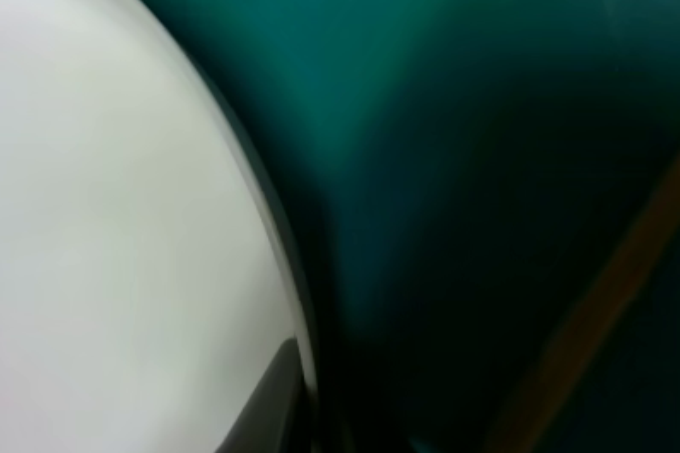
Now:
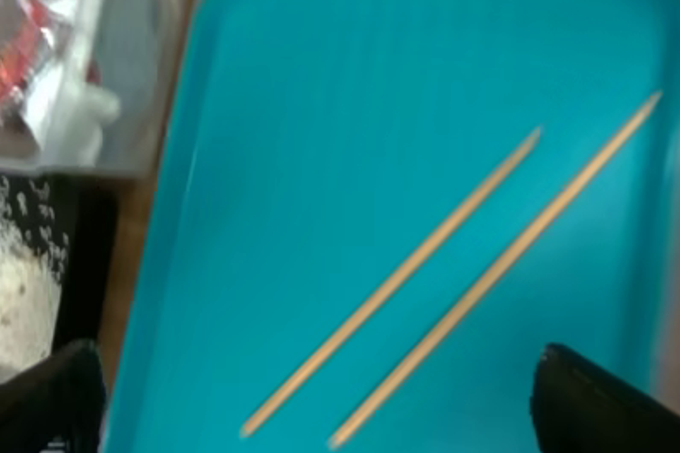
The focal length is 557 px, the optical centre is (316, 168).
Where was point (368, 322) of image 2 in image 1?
out of view
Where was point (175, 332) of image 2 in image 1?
out of view
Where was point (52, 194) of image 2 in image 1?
out of view
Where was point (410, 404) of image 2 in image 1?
out of view
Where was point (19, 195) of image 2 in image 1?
out of view
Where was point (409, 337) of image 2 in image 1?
out of view
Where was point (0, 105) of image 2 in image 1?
out of view
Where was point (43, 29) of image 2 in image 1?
out of view
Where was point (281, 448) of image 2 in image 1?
out of view
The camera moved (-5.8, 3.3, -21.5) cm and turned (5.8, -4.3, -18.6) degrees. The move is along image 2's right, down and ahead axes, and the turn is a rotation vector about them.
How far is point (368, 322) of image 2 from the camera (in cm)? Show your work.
Match in image 1: out of view, so can't triangulate
Depth by eye ≈ 31.1 cm
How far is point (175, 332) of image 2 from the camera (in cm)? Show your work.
Match in image 1: out of view, so can't triangulate
Depth by eye ≈ 37.3 cm
